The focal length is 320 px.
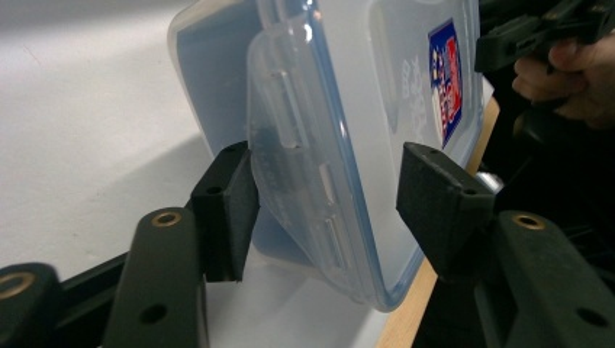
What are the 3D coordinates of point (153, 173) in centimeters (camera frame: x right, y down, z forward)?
(-7.1, 0.0, 14.4)

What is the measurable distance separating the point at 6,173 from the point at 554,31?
0.275 metres

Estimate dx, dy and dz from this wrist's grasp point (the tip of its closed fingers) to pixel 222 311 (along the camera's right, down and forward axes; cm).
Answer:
(-4.5, 5.5, 1.9)

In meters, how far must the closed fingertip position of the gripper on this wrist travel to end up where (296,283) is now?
0.068

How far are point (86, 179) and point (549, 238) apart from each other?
155 millimetres

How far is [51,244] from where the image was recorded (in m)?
0.112

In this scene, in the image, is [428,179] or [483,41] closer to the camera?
[428,179]

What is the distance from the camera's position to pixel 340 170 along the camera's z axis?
9.5 cm

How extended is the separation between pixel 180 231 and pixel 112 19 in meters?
0.164

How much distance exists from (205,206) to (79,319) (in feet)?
0.108

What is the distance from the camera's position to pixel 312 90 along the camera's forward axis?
0.087 metres

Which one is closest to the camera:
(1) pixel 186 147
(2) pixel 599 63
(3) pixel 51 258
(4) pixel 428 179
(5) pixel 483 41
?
(4) pixel 428 179

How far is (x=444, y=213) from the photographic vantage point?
0.080 metres

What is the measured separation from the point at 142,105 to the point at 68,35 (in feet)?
0.164

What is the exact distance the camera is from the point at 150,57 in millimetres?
175

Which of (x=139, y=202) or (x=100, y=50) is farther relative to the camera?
(x=100, y=50)

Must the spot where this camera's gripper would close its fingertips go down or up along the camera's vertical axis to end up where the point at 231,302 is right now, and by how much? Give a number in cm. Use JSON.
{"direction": "down", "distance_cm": 5.3}

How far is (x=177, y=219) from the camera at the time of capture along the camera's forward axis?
7.4cm

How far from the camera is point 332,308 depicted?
15.7 cm

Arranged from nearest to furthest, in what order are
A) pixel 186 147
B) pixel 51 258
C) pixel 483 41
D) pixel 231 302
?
pixel 51 258
pixel 231 302
pixel 186 147
pixel 483 41

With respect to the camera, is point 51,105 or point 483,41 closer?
point 51,105

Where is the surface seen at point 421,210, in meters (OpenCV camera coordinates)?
(0.033, 0.011, 0.092)

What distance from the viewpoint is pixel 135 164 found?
0.142 m

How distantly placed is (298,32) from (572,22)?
0.189m

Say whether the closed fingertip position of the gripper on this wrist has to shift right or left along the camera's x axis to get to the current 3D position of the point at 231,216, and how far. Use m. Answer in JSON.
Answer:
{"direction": "left", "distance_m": 0.029}

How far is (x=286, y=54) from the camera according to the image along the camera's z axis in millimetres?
85

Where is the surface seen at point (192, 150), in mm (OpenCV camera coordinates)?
(-59, -12, 160)
